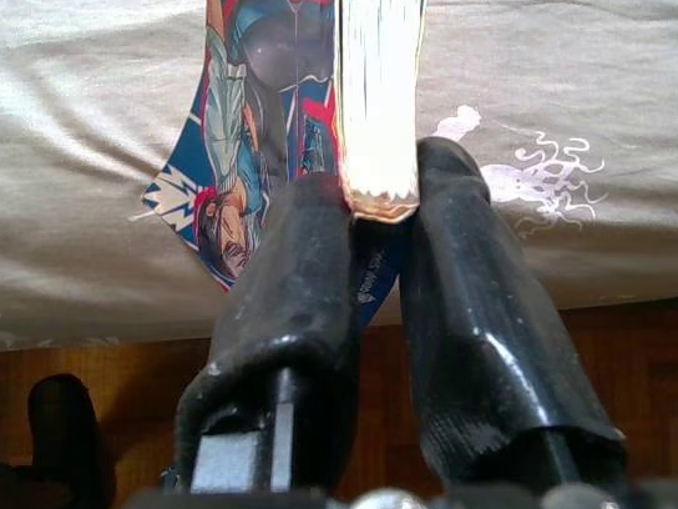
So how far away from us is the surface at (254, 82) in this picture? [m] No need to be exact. 0.18 meters
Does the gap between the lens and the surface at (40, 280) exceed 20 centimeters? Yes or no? yes
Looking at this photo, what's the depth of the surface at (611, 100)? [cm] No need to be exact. 28 centimeters
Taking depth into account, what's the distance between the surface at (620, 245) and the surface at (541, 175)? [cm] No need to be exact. 7 centimeters
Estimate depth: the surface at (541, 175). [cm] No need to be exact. 28 centimeters
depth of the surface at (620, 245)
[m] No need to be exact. 0.30 meters
